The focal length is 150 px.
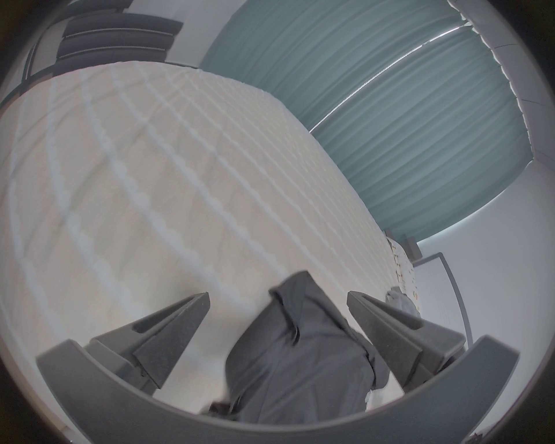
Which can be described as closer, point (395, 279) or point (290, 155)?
point (290, 155)

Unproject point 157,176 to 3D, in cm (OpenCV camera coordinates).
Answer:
(-15.0, -5.7, 15.4)

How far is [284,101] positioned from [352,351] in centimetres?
171.8

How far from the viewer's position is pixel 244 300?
0.165 meters

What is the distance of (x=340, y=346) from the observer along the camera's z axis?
0.714 ft

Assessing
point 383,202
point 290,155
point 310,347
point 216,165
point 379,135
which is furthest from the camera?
point 383,202

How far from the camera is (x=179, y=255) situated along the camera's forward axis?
140 mm

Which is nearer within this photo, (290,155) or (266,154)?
(266,154)

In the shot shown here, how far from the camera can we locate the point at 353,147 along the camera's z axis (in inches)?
47.37

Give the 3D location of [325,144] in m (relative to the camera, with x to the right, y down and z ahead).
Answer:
(0.463, -0.734, 1.292)

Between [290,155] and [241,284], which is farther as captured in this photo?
[290,155]

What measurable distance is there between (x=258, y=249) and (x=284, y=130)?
575mm

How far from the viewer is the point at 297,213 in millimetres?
327

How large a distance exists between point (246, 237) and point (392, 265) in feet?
3.754

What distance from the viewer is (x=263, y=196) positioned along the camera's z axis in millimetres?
276

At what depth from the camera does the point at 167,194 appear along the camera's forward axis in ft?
0.512

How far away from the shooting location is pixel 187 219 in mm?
162

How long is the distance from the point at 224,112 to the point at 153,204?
0.332 meters

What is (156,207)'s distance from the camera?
141 millimetres

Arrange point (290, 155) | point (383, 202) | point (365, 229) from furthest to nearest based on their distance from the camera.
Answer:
point (383, 202) → point (365, 229) → point (290, 155)

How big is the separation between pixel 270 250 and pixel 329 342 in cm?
19.3

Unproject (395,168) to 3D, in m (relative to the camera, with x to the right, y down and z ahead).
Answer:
(1.104, -0.497, 1.127)

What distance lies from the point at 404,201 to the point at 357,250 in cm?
128.9
